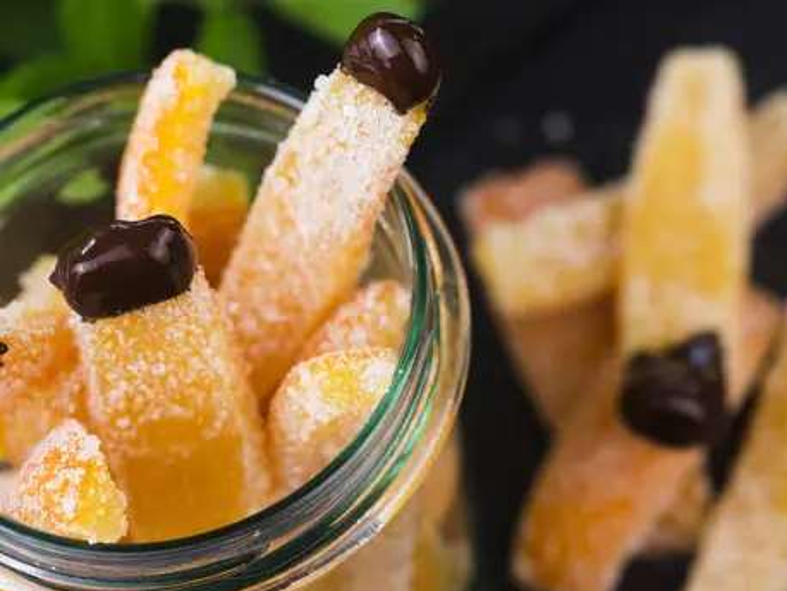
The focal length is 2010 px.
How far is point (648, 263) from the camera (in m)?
0.322
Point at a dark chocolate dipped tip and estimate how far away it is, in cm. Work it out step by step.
Position in the image: (126, 267)
Endpoints: (54, 284), (196, 248)
Size in the image = sqrt((196 - 54)^2 + (284 - 248)^2) = 146 px
Real size: about 1.6 cm
Depth = focal length * real size / size in the image = 2010 * 1.6 / 146 = 22.0 cm
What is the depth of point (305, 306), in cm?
24.6
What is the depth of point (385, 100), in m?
0.230
